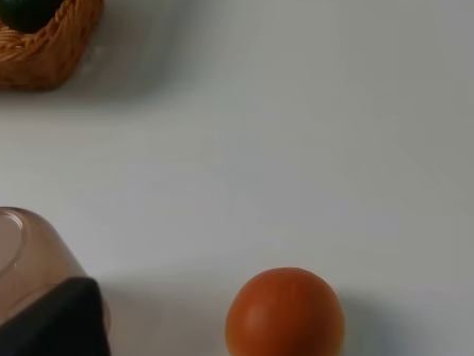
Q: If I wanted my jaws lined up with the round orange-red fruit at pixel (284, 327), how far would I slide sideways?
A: left by 27 mm
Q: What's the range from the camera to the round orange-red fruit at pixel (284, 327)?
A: 331 mm
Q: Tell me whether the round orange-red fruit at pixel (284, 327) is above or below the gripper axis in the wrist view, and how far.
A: down by 144 mm
